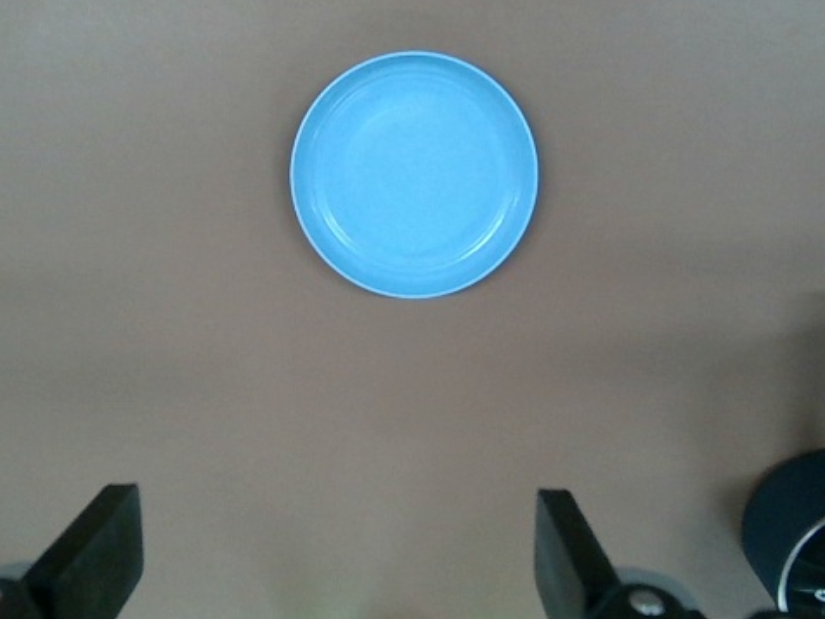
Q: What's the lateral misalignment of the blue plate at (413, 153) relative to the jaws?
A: It comes to 3.5 cm right.
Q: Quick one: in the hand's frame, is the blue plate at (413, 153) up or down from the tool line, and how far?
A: Move the gripper 10.2 cm up.
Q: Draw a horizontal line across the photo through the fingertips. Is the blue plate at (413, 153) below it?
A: No.
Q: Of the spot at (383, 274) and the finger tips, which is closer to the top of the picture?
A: The spot at (383, 274) is nearer the top of the picture than the finger tips.
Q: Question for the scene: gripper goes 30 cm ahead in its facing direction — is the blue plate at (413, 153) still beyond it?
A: Yes
